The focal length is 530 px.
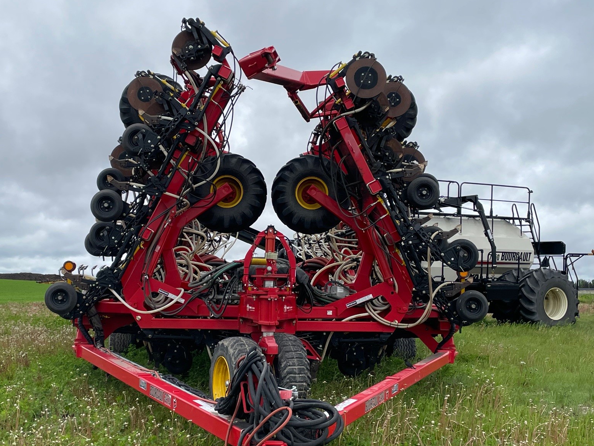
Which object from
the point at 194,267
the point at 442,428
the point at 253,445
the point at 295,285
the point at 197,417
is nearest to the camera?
the point at 253,445

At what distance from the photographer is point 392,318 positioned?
6091mm

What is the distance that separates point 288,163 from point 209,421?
362cm

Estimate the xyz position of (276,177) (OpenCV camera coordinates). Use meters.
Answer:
(-0.24, -0.55, 6.41)

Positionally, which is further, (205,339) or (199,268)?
(199,268)

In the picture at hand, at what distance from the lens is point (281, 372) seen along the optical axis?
13.9 ft

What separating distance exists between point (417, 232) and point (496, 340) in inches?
198

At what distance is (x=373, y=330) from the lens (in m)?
6.00

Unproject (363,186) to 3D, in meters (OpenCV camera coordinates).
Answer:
(0.75, -0.41, 6.09)

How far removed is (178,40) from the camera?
6.09 metres

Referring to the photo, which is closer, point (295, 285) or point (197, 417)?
point (197, 417)

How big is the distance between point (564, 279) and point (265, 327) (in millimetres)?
10053

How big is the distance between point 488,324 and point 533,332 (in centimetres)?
194

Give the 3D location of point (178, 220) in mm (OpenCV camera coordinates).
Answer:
(-1355, -32, 6047)

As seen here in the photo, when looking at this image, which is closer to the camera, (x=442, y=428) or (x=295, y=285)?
(x=442, y=428)

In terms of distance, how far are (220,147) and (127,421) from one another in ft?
10.3

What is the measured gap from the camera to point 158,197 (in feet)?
19.1

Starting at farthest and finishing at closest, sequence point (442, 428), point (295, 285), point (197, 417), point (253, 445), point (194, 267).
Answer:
point (194, 267) > point (295, 285) > point (442, 428) > point (197, 417) > point (253, 445)

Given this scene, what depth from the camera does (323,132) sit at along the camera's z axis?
5976mm

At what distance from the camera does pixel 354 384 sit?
243 inches

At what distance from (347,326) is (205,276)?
66.1 inches

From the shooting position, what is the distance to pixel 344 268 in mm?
7287

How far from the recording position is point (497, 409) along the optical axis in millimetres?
5086
